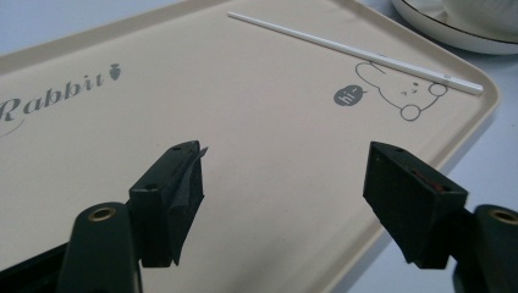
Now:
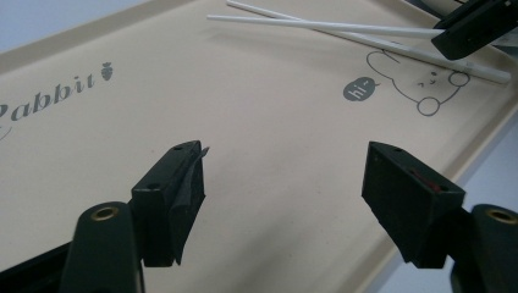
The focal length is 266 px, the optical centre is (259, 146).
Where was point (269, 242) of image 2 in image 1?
[264, 228]
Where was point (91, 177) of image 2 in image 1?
[99, 167]
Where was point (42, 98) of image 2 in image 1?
[53, 94]
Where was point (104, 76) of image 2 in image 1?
[112, 76]
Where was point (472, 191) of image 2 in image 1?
hidden
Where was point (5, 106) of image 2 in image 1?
[17, 100]
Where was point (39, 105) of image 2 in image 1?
[50, 100]
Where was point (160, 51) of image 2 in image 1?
[165, 56]
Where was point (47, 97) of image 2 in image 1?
[57, 93]
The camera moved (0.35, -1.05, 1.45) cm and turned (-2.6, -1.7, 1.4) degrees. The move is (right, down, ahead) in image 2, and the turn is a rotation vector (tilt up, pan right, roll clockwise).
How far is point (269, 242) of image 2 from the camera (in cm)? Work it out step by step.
Match in image 1: (264, 228)
Lens distortion: small
Without the rotation = (264, 228) rotated by (2.6, 1.7, -1.4) degrees = (274, 215)
Parallax in y = 215 - 242 = -27 px
Pixels from centre = 215 - 146 = 69 px
Depth = (focal length * move down - pixels from centre * move ahead) / parallax = (266 * (-1.05) - 69 * 1.45) / (-27) = (-279.3 - 100.05) / (-27) = -379.35 / (-27) = 14.1 cm
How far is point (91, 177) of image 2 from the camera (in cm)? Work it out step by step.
Match in image 1: (99, 167)
Lens distortion: small
Without the rotation = (99, 167) rotated by (2.6, 1.7, -1.4) degrees = (110, 158)
Parallax in x = 110 - 91 = 19 px
Pixels from centre = 110 - 259 = -149 px
Depth = (focal length * move right - pixels from centre * move ahead) / parallax = (266 * 0.35 - (-149) * 1.45) / 19 = (93.1 - (-216.05)) / 19 = 309.15 / 19 = 16.3 cm
